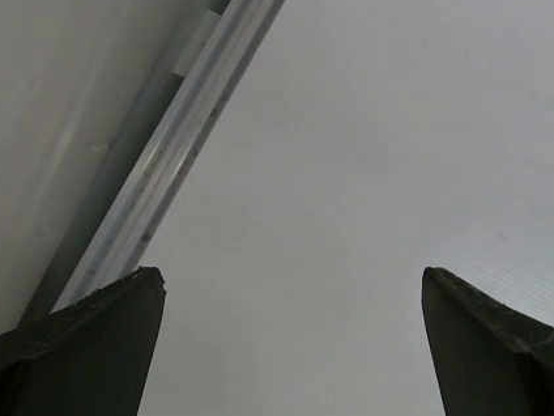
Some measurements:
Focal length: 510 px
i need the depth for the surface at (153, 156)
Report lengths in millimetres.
450mm.
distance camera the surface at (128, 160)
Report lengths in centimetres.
47.5cm.
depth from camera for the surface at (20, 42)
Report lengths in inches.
12.6in.
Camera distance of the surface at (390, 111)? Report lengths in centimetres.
42.1cm.
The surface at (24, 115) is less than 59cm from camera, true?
Yes.
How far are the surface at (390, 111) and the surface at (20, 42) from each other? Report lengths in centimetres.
27.0cm.
